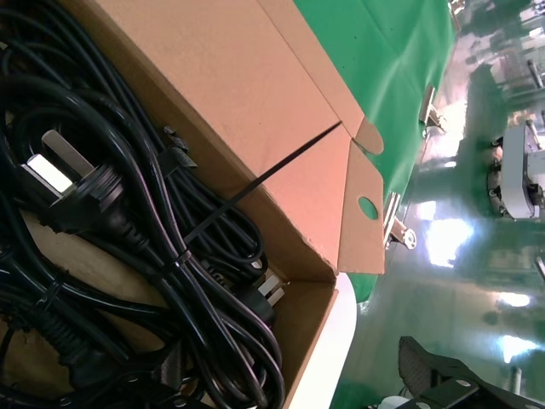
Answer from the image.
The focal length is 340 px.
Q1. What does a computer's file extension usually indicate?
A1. The type of file

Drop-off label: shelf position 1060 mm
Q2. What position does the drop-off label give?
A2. The label gives a shelf position of 1060 mm.

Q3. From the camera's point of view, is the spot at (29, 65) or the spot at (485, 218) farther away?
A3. the spot at (485, 218)

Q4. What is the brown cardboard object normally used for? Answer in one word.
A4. Storage

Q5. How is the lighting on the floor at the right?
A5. Bright, with strong glare spots

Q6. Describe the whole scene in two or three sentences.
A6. An open brown cardboard box holds a tangle of black cables with plugs on them. It sits by a green covering held with metal clips. To the right, a shiny green floor reflects bright lights, and some equipment is visible.

